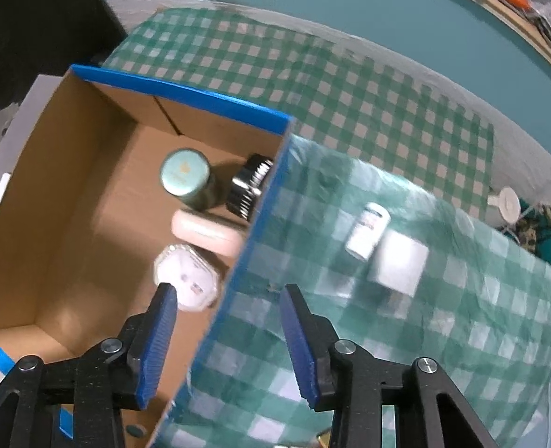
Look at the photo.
**Along the viewing direction, how far away is pixel (432,245)? I need it in inches.**
10.9 inches

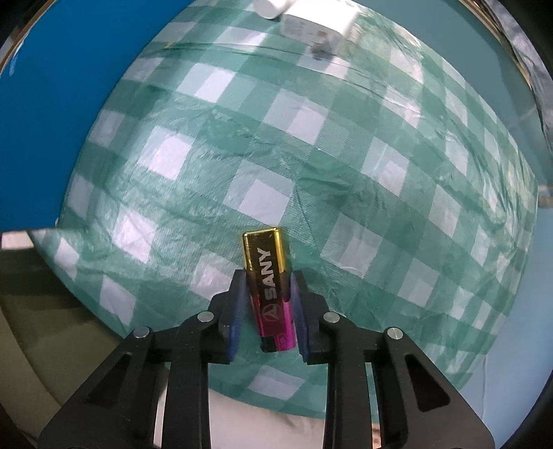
**Along the viewing direction, how far away is pixel (398,153)? I need it in inches.**
4.5 inches

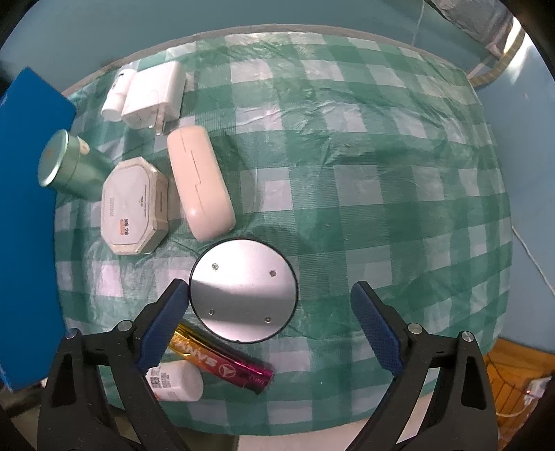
**Along the viewing direction, how far away is pixel (137,376)? I need it in inches.**
1.6 inches

